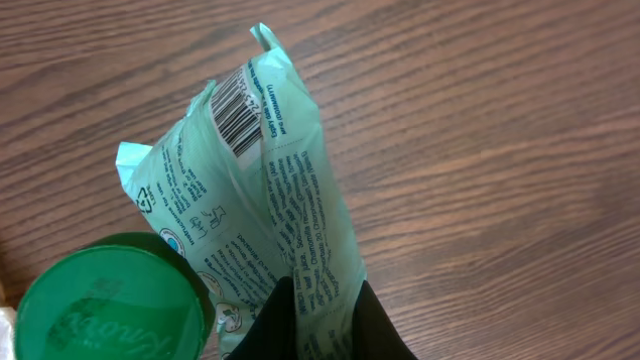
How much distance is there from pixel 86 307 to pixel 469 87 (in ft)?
0.798

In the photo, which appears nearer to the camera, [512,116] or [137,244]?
[137,244]

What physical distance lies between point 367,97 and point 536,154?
0.431ft

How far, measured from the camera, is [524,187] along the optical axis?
233 mm

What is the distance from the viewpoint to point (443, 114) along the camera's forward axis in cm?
22.3

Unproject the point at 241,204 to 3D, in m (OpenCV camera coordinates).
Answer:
(-0.023, 0.007, 0.095)

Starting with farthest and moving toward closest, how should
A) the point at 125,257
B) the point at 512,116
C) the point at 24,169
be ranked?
the point at 512,116
the point at 24,169
the point at 125,257

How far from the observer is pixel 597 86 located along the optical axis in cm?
23.9

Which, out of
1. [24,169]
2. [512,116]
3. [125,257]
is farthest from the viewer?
[512,116]

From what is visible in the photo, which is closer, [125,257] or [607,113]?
[125,257]

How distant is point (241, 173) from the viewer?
0.091 m

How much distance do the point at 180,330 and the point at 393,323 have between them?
0.149 meters

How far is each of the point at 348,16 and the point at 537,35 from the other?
0.138 m

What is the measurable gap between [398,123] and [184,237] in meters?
0.159

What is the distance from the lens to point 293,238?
0.083 metres

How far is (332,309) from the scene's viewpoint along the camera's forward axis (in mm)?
72

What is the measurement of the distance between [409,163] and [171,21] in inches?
6.88

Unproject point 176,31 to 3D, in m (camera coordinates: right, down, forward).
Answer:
(-0.087, -0.090, 0.199)

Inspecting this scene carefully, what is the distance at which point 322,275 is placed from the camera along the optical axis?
0.079 m

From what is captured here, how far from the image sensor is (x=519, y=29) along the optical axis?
229 mm

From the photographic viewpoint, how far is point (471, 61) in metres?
0.225

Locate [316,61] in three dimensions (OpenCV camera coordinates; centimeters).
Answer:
(-0.2, -7.6, 21.1)

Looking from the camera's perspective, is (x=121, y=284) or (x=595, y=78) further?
(x=595, y=78)
